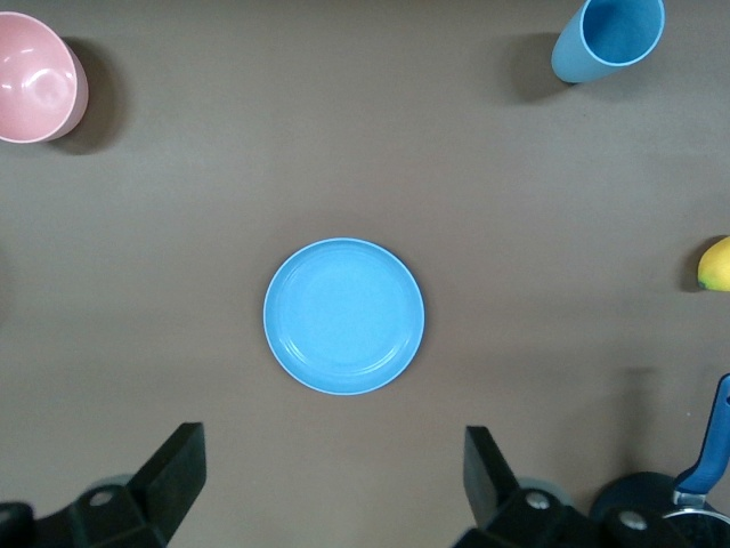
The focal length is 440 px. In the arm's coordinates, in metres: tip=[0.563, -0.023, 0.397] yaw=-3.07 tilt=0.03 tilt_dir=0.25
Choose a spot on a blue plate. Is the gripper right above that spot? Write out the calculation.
Blue plate: pixel (342, 317)
Spot straight below the gripper: (366, 284)
Offset right in the image ≈ -0.031 m
Offset up in the image ≈ -0.043 m
Image right, in the arm's axes = (cos(yaw), sin(yaw)) = (cos(-3.07), sin(-3.07)) = (-0.997, -0.072)
Image up, in the arm's axes = (-sin(yaw), cos(yaw)) = (0.072, -0.997)
Move = offset right × image right + offset up × image up = -0.031 × (-0.997, -0.072) + (-0.043) × (0.072, -0.997) = (0.028, 0.045) m
Target = tip + move = (0.563, -0.023) + (0.028, 0.045) = (0.591, 0.022) m
Length of the move = √(0.028² + 0.045²) = 0.053 m
Lined up (within 0.02 m)? 0.053 ≥ 0.02, so no
